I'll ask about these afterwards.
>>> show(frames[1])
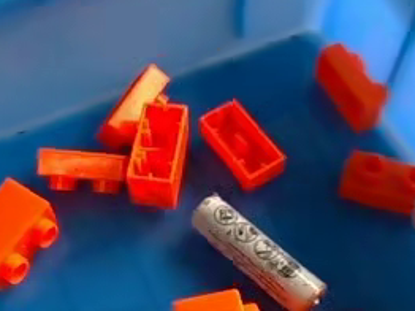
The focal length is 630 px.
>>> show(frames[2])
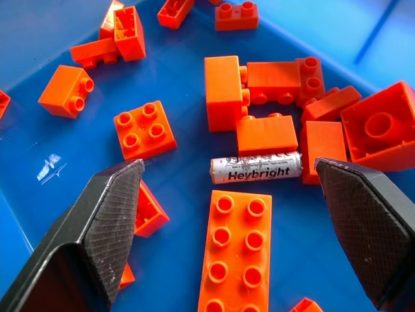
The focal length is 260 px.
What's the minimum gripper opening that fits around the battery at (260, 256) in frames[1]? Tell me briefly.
My estimate is 1.3 cm.

